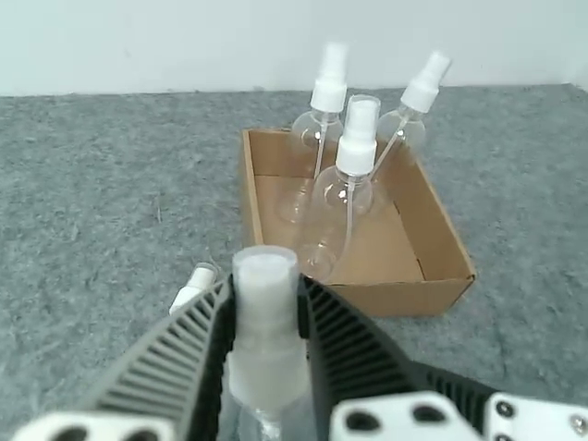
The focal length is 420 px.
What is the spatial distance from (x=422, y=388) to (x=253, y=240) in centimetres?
20.7

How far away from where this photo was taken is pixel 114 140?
0.39 metres

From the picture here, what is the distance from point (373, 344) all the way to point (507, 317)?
291mm

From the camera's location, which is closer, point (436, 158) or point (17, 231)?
point (17, 231)

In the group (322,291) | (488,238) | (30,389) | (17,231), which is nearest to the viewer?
(322,291)

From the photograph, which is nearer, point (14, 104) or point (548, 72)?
point (14, 104)

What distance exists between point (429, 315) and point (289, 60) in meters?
0.33

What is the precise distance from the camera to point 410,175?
1.227 feet

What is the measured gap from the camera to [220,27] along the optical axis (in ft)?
1.42

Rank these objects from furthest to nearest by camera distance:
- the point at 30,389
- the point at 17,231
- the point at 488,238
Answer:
the point at 488,238
the point at 17,231
the point at 30,389

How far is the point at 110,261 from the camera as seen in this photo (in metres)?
0.31

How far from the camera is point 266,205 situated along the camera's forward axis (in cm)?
37.1

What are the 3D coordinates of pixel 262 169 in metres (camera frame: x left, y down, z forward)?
(0.030, -0.048, 0.390)

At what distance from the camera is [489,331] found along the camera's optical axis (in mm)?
327

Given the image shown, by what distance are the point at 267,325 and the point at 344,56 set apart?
8.03 inches

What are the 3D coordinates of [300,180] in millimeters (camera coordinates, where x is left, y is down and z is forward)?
(-6, -37, 387)

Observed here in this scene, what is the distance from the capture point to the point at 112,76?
431 mm

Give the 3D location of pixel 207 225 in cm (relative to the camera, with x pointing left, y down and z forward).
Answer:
(7.2, 0.4, 34.5)

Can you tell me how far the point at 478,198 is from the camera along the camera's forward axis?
435 millimetres

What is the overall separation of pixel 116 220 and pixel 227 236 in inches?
3.47

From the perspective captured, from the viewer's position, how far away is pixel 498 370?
307 mm

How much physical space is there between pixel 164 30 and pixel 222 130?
11.1 cm

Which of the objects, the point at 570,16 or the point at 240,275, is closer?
the point at 240,275
